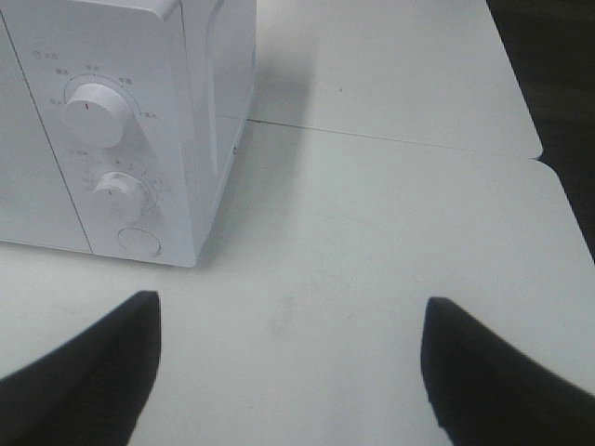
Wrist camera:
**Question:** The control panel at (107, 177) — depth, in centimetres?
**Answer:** About 33.6 cm

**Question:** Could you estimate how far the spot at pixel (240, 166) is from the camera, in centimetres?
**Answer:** About 53.2 cm

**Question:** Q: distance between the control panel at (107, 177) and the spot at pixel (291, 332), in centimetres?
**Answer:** About 19.4 cm

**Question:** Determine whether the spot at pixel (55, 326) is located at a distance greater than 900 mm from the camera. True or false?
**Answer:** False

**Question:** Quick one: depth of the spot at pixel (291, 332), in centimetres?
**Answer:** About 39.7 cm

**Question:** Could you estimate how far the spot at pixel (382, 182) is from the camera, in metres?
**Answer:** About 0.534 m

